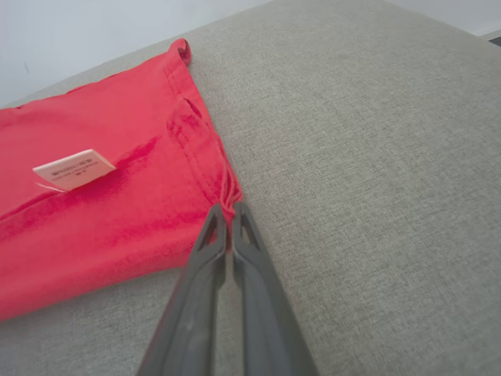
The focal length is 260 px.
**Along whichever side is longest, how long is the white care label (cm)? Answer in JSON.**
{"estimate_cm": 3.3}

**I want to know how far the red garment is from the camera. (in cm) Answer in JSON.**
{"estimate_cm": 13.4}

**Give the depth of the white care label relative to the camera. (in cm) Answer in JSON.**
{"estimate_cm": 13.9}

